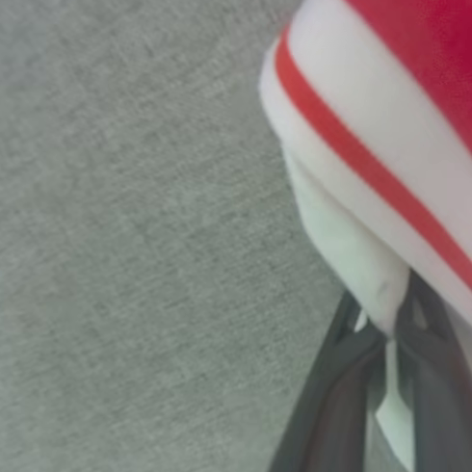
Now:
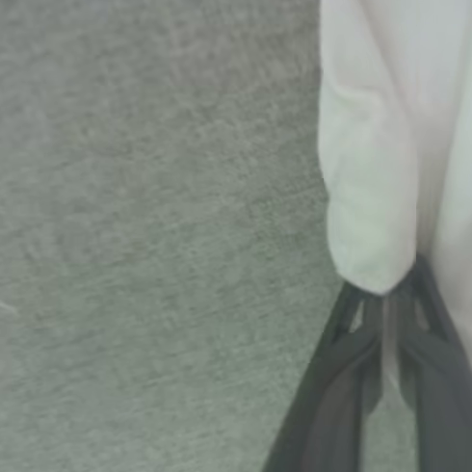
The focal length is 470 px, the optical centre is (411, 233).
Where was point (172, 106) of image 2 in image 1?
[103, 385]
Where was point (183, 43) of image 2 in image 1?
[103, 339]
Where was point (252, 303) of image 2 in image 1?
out of view
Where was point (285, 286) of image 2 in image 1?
out of view
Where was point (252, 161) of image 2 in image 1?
[170, 426]
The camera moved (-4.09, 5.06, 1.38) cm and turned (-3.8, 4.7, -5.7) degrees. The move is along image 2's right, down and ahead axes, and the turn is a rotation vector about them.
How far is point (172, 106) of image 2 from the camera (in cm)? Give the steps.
In image 1: (103, 385)
Lens distortion: too large to triangulate
Depth: about 10.1 cm
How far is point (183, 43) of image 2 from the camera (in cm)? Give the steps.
In image 1: (103, 339)
Lens distortion: small
Corrected for the turn = (103, 339) rotated by (3.8, -4.7, 5.7) degrees = (40, 278)
Shift in y = 278 - 43 = 235 px
Pixels from centre = 278 - 233 = 45 px
Depth = (focal length * move down - pixels from centre * move ahead) / shift = (470 * 5.06 - 45 * 1.38) / 235 = (2378.2 - 62.1) / 235 = 2316.1 / 235 = 9.9 cm
